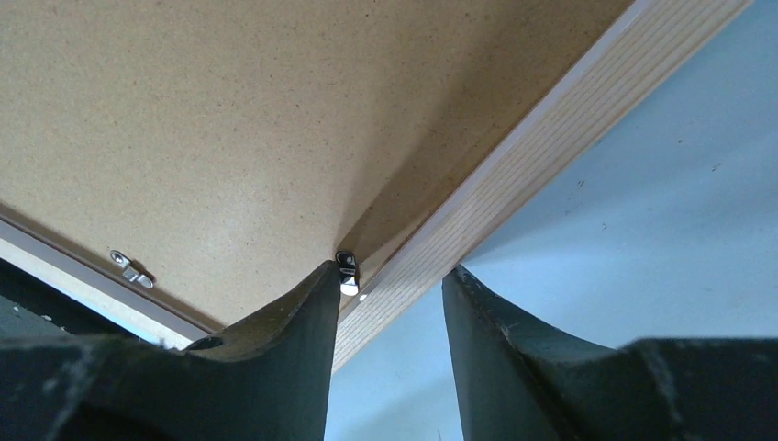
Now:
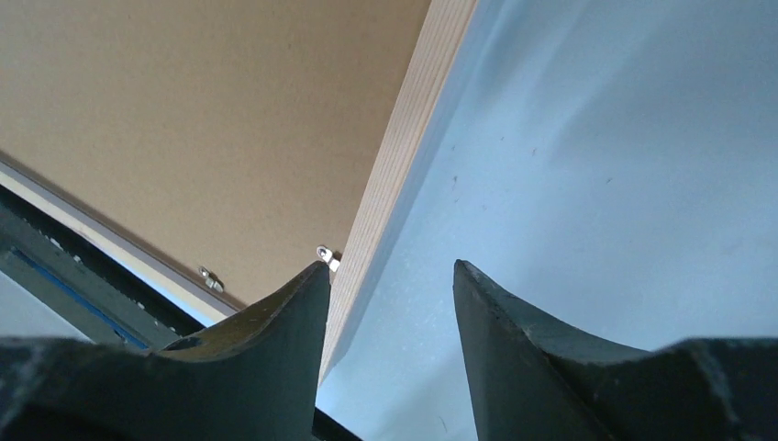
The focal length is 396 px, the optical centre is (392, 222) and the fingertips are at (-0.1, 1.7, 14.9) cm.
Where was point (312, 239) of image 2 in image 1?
[332, 238]
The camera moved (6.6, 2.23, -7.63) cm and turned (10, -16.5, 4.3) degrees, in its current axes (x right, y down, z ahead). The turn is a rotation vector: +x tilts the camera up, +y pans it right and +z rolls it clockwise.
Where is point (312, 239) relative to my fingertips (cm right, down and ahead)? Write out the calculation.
In image 1: (332, 238)
Lens distortion: small
With the camera's turn undone = (332, 238) rotated by (-10, 16.5, -4.3) degrees = (451, 309)
Parallax in x = 451 − 312 = 139 px
Pixels from centre = 451 − 392 = 59 px
Depth = (focal length × move right − pixels from centre × move ahead) ÷ parallax = (396 × 6.6 − 59 × (-7.63)) ÷ 139 = (2613.6 − (-450.17)) ÷ 139 = 3063.77 ÷ 139 = 22.0 cm
Right of the camera = (x − centre x) × depth ÷ focal length = (312 − 392) × 22.0 ÷ 396 = -4.4 cm
Down from the camera = (y − centre y) × depth ÷ focal length = (239 − 222) × 22.0 ÷ 396 = 0.9 cm
Offset = (right, down, depth) − fingertips = (-4.4, 0.9, 22.0) − (-0.1, 1.7, 14.9) = (-4.3, -0.8, 7.1) cm
Between the fingers? no
